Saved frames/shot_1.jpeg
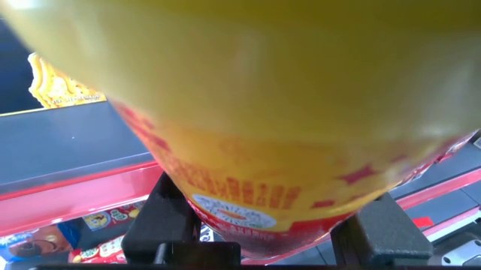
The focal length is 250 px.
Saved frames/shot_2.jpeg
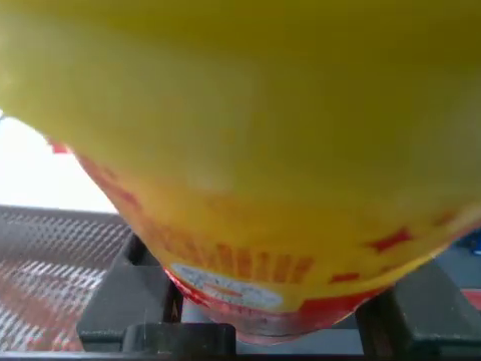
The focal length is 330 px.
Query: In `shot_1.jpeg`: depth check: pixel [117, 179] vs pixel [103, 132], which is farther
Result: pixel [103, 132]
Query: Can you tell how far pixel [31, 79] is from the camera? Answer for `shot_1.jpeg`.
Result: 0.263 m
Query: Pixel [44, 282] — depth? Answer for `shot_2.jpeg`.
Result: 0.386 m
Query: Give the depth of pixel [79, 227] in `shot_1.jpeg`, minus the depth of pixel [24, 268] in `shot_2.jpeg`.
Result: 0.090 m
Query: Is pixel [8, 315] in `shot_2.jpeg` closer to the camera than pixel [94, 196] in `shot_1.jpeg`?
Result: no
